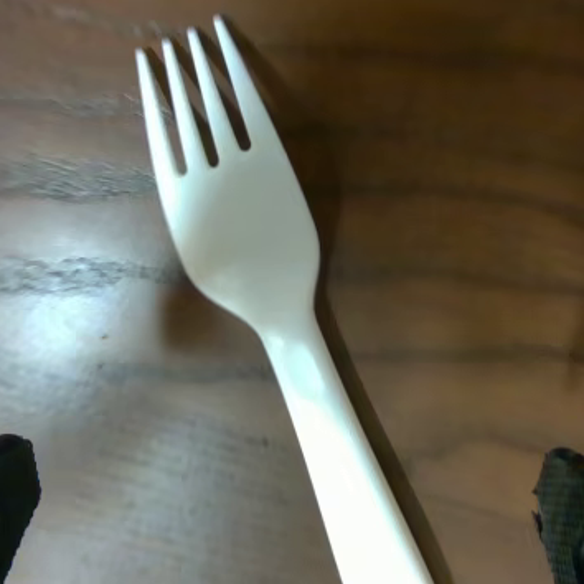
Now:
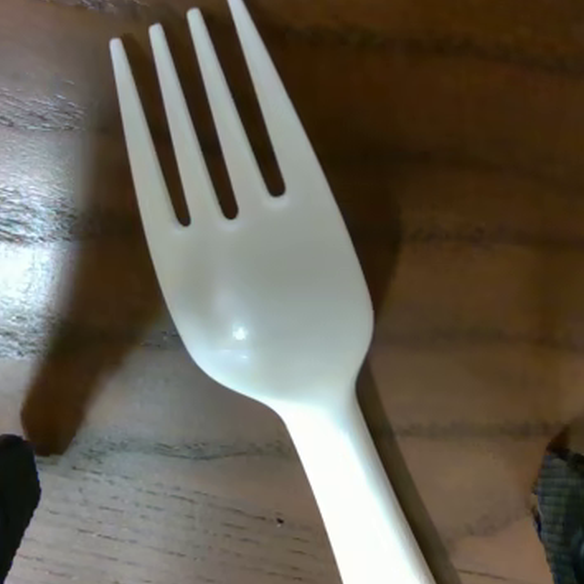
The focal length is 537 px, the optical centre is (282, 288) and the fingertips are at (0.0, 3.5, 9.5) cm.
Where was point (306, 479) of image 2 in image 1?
[285, 401]
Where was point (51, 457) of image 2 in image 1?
[82, 381]
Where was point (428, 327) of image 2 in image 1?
[370, 263]
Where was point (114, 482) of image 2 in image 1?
[131, 405]
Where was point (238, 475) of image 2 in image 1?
[231, 399]
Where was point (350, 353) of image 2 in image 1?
[304, 273]
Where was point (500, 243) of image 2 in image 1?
[417, 194]
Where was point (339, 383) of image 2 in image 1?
[297, 299]
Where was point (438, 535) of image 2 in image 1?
[395, 456]
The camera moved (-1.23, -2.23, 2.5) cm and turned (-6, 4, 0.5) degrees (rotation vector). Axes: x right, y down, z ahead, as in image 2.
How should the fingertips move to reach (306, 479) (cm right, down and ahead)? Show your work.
In image 1: (285, 401)
Lens distortion: small
Corrected for the turn = (285, 401) rotated by (6, -4, -0.5) degrees = (248, 344)
Shift in y = 344 - 479 = -135 px
Pixels from centre = 344 - 288 = 56 px
Depth = (focal length * move down - pixels from centre * move ahead) / shift = (537 * (-2.23) - 56 * 2.5) / (-135) = (-1197.51 - 140) / (-135) = -1337.51 / (-135) = 9.9 cm
Right of the camera = (x - centre x) * depth / focal length = (306 - 282) * 9.9 / 537 = 0.4 cm
Down from the camera = (y - centre y) * depth / focal length = (479 - 288) * 9.9 / 537 = 3.5 cm
Offset = (right, down, depth) - fingertips = (0.4, 3.5, 9.9) - (0.0, 3.5, 9.5) = (0.4, 0.0, 0.4) cm
Is that point where the fingertips would close? yes
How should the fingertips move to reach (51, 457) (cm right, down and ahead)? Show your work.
In image 1: (82, 381)
Lens distortion: small
Corrected for the turn = (82, 381) rotated by (6, -4, -0.5) degrees = (42, 328)
Shift in y = 328 - 457 = -129 px
Pixels from centre = 328 - 288 = 40 px
Depth = (focal length * move down - pixels from centre * move ahead) / shift = (537 * (-2.23) - 40 * 2.5) / (-129) = (-1197.51 - 100) / (-129) = -1297.51 / (-129) = 10.1 cm
Right of the camera = (x - centre x) * depth / focal length = (51 - 282) * 10.1 / 537 = -4.3 cm
Down from the camera = (y - centre y) * depth / focal length = (457 - 288) * 10.1 / 537 = 3.2 cm
Offset = (right, down, depth) - fingertips = (-4.3, 3.2, 10.1) - (0.0, 3.5, 9.5) = (-4.3, -0.3, 0.6) cm
Is that point where the fingertips would close? maybe
